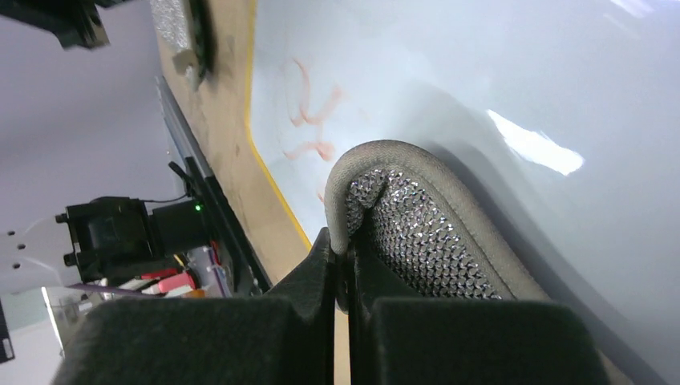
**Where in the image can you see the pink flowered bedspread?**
I can't find the pink flowered bedspread in this picture.

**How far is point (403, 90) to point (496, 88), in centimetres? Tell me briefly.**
3.3 cm

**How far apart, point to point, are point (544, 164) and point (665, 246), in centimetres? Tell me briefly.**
Close to 2.7 cm.

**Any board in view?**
yes

